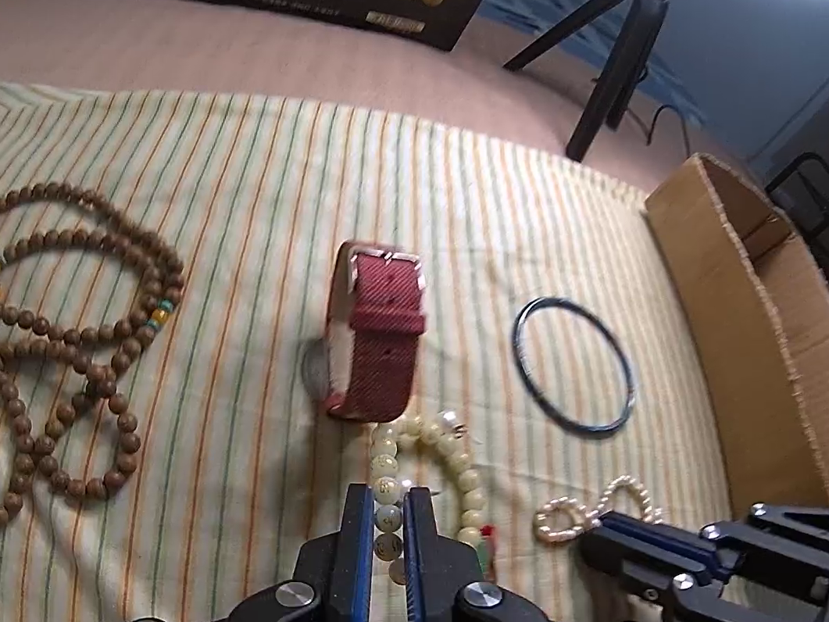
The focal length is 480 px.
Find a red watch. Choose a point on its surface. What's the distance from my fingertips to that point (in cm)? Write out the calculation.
Where the fingertips would meet: at (383, 503), depth ≈ 13.1 cm
Red watch: at (376, 320), depth ≈ 12.5 cm
Forward = object depth - fingertip depth = 12.5 - 13.1 = -0.6 cm
Right of the fingertips ≈ -0.2 cm
Down from the fingertips ≈ -5.0 cm
Distance = √(forward² + right² + down²) = √((-0.6)² + (-0.2)² + (-5.0)²) = 5.0 cm
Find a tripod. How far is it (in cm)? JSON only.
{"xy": [623, 80], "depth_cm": 27.2}
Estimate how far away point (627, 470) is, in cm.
19.3
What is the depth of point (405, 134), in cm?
24.5
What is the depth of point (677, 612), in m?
0.118
